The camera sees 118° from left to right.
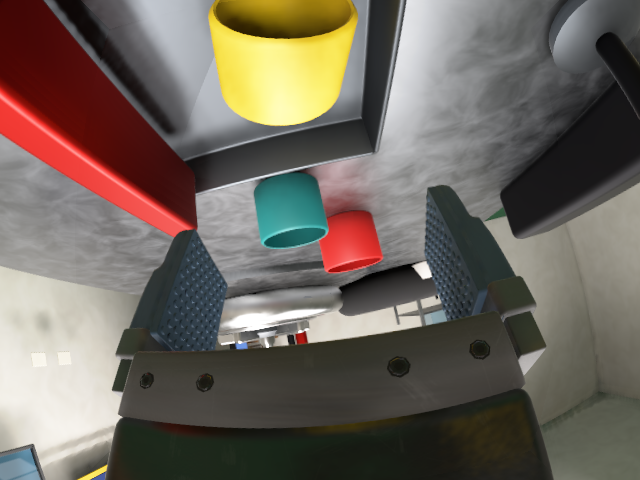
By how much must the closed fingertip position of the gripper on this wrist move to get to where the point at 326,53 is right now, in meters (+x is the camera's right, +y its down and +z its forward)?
(0.005, -0.082, -0.013)

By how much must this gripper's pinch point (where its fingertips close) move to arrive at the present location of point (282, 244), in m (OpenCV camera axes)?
(-0.049, 0.005, 0.288)

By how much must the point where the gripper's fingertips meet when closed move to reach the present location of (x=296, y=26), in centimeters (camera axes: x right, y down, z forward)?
(-1.2, -13.3, 3.0)

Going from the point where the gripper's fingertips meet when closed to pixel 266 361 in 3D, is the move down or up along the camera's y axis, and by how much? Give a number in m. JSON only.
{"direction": "down", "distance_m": 0.026}

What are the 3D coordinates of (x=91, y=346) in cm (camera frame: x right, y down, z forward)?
(-277.1, 129.1, 291.7)

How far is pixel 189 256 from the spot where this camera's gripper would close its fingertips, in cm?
5.2

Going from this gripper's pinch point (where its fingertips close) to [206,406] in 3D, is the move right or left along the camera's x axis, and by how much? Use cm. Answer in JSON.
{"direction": "left", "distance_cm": 2.3}

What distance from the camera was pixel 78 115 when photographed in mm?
106

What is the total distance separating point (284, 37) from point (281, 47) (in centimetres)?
8.1

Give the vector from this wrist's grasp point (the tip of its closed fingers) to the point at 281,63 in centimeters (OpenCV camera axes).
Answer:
(-1.4, -7.5, -1.5)

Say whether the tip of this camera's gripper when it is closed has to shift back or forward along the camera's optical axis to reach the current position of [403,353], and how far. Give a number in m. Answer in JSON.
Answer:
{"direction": "back", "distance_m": 0.071}

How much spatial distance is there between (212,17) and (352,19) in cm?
6.3

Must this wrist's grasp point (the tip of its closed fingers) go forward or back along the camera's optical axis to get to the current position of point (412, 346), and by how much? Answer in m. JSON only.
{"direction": "back", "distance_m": 0.070}

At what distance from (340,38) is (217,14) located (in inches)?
2.55

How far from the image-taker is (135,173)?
0.516 feet

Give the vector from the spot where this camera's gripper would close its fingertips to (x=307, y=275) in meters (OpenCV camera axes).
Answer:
(-0.037, 0.111, 0.842)

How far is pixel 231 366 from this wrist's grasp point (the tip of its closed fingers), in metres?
0.074

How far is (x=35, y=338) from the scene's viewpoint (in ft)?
6.833

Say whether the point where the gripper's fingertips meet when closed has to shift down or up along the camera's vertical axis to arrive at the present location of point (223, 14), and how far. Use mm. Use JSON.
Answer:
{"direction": "up", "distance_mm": 118}

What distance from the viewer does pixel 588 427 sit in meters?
3.073
